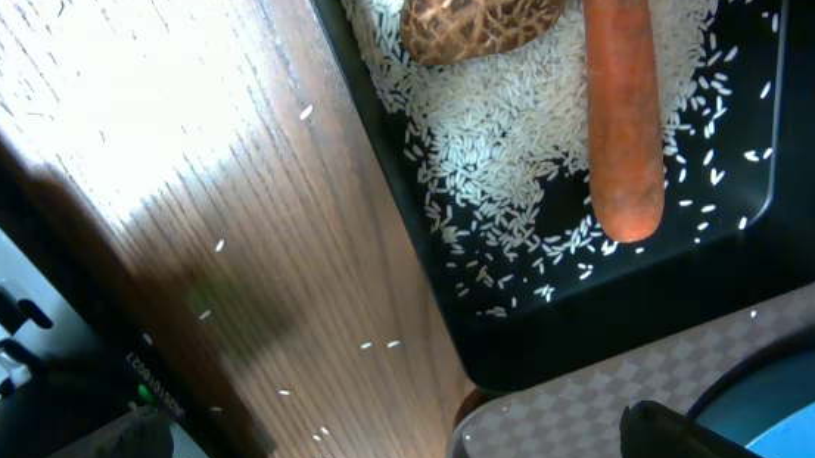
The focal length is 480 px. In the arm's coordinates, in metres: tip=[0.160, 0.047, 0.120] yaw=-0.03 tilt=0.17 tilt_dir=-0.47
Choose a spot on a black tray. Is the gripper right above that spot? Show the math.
Black tray: at (660, 290)
Going straight down, the gripper lands at: (348, 185)
Error right in the picture: about 0.155 m
Error up in the picture: about -0.057 m
Picture right, in the arm's axes = (cos(yaw), sin(yaw)) = (cos(-0.03), sin(-0.03)) = (1.000, -0.030)
Picture up, in the arm's axes = (-sin(yaw), cos(yaw)) = (0.030, 1.000)
Move = error right * picture right + error up * picture up = 0.155 * (1.000, -0.030) + (-0.057) * (0.030, 1.000) = (0.153, -0.062) m
Target = tip + move = (0.160, 0.047) + (0.153, -0.062) = (0.313, -0.015) m
Distance to move = sqrt(0.153^2 + (-0.062)^2) = 0.165 m
Lined up (within 0.02 m)? 0.165 >= 0.02, so no
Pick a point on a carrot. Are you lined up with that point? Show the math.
Carrot: at (627, 192)
Going straight down, the gripper lands at: (348, 185)
Error right in the picture: about 0.110 m
Error up in the picture: about 0.004 m
Picture right, in the arm's axes = (cos(yaw), sin(yaw)) = (cos(-0.03), sin(-0.03)) = (1.000, -0.030)
Picture up, in the arm's axes = (-sin(yaw), cos(yaw)) = (0.030, 1.000)
Move = error right * picture right + error up * picture up = 0.110 * (1.000, -0.030) + 0.004 * (0.030, 1.000) = (0.110, 0.001) m
Target = tip + move = (0.160, 0.047) + (0.110, 0.001) = (0.270, 0.048) m
Distance to move = sqrt(0.110^2 + 0.001^2) = 0.110 m
Lined up (within 0.02 m)? 0.110 >= 0.02, so no
